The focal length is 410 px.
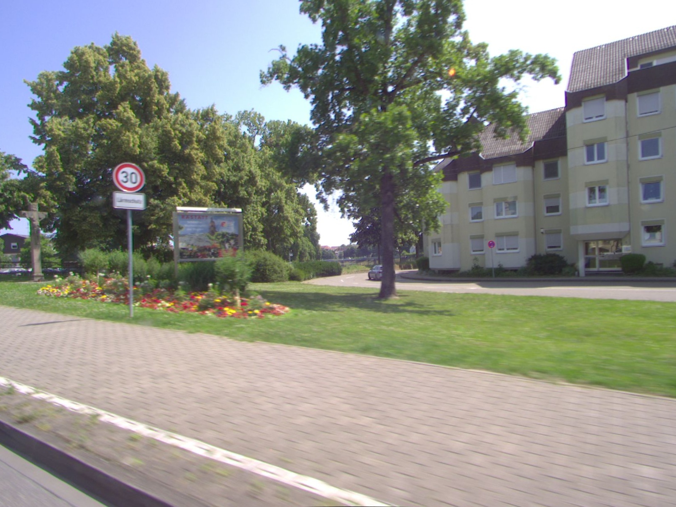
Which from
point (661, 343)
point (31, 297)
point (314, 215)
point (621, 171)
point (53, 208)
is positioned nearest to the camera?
point (661, 343)

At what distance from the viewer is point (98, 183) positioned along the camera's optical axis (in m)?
27.5

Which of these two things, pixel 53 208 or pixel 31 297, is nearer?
pixel 31 297

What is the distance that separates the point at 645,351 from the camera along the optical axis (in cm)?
616

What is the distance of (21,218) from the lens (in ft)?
77.5

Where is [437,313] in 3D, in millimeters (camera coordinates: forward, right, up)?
(11682, 2846, -1651)

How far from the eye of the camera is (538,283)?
2692 centimetres

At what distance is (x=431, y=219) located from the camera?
768 inches

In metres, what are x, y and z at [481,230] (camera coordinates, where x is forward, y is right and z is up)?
(35.30, 12.35, 1.87)

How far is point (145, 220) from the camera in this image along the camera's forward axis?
90.2 ft

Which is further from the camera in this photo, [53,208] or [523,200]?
[523,200]

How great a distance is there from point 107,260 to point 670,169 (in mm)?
32444

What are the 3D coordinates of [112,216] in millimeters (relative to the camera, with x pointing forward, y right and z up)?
(26769, -14163, 2221)

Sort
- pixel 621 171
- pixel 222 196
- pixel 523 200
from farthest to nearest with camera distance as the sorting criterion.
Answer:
pixel 222 196, pixel 523 200, pixel 621 171

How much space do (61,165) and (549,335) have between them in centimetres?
2643

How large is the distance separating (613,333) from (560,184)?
27179 mm

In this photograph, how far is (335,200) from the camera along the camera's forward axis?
61.6ft

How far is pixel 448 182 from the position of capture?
122 ft

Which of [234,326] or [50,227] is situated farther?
[50,227]

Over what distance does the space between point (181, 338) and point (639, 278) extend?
1102 inches

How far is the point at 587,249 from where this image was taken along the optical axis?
113ft

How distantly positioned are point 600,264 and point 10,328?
35787 mm

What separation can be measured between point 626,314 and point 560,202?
922 inches
